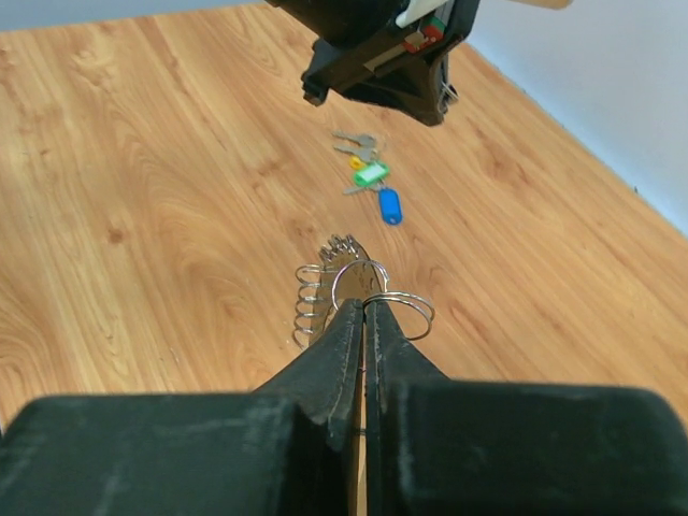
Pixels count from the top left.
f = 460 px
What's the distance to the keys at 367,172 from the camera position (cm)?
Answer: 51.8
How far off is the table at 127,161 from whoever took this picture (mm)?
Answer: 476
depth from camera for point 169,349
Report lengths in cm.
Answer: 37.3
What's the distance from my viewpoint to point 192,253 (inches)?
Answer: 16.8
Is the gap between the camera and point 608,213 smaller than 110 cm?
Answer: Yes.
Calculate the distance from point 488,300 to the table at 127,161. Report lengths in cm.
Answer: 39.0
